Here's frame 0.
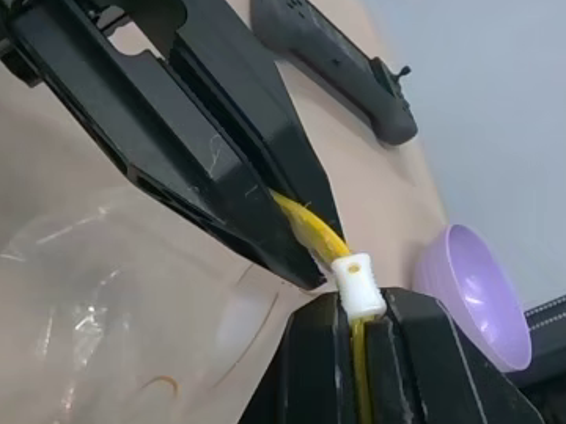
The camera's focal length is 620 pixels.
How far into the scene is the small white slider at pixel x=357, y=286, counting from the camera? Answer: 8.3 centimetres
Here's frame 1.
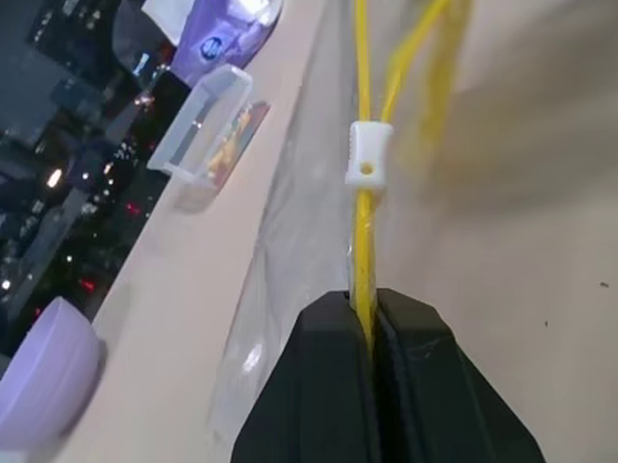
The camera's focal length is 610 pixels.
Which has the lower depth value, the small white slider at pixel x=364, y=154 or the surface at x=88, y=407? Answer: the small white slider at pixel x=364, y=154
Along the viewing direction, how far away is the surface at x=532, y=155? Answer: 19.5 centimetres
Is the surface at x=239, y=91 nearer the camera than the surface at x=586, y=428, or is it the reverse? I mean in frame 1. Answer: the surface at x=586, y=428
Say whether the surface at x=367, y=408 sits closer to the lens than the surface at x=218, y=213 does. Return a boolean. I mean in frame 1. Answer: true
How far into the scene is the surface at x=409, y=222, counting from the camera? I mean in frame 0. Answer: 56.6 centimetres
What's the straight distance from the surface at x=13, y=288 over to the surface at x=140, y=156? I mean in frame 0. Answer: 14.6 centimetres
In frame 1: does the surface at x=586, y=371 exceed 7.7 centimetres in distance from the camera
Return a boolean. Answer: true
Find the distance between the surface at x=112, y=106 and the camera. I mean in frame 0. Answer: 10.9 centimetres
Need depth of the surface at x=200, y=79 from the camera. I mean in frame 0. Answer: 11.3 centimetres
